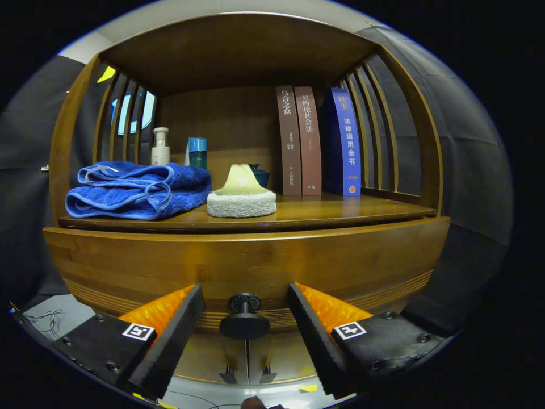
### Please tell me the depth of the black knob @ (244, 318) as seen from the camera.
9.6 cm.

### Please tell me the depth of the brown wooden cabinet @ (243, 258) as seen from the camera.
12.7 cm.

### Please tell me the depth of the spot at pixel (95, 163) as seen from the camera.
20.0 cm.

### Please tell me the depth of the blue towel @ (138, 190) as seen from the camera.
15.5 cm.

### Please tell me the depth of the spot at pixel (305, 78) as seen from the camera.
40.2 cm.

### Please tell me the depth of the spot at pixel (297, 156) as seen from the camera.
33.8 cm.

